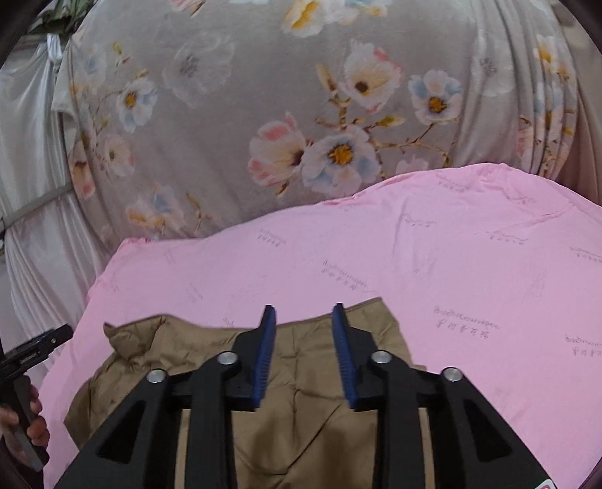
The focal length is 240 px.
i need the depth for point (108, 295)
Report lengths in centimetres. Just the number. 55.9
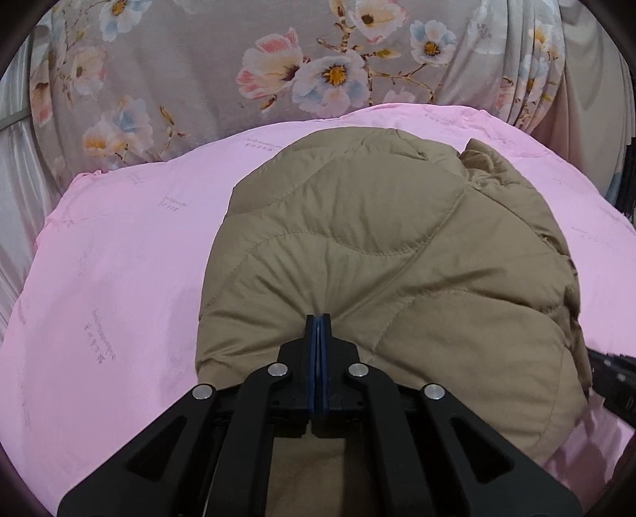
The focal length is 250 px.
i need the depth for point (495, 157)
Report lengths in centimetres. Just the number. 14.8
